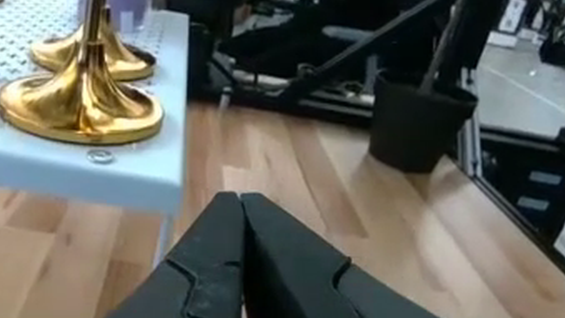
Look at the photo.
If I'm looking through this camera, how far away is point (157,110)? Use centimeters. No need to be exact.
21 centimeters
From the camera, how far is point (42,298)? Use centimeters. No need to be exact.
31 centimeters
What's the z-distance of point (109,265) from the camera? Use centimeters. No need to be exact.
35 centimeters
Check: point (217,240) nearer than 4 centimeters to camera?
no
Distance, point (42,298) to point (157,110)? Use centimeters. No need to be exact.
17 centimeters
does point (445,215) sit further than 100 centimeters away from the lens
no
